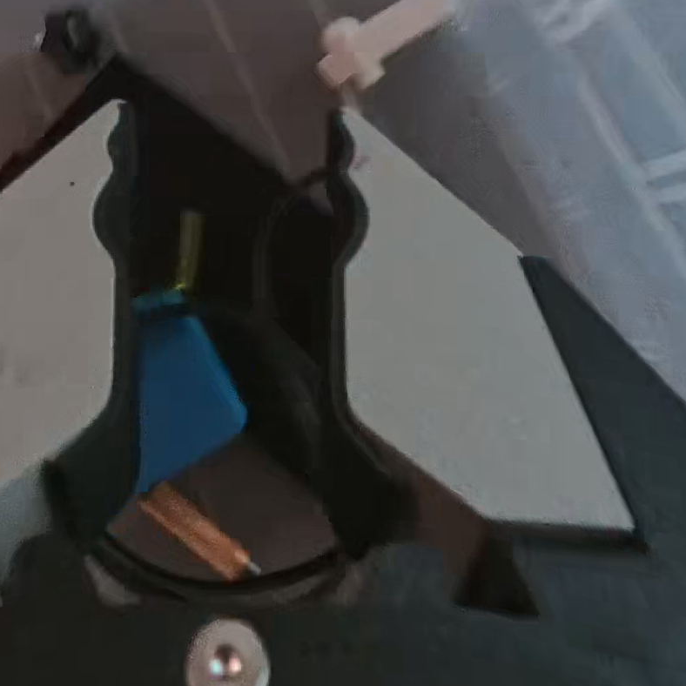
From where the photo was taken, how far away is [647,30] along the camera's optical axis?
0.500 ft

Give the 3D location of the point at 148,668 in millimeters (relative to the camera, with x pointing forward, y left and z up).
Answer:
(55, 15, -22)

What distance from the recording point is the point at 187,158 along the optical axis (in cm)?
22.7

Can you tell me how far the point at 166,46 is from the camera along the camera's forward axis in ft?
0.744

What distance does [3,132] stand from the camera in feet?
0.753

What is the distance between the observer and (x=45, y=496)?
0.068m

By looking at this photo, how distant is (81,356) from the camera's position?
78mm

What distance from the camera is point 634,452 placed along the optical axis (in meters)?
0.079

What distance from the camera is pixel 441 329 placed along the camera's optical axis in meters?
0.087

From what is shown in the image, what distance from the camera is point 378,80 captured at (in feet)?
0.754

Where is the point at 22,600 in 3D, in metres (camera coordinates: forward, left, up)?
(0.060, 0.027, -0.020)
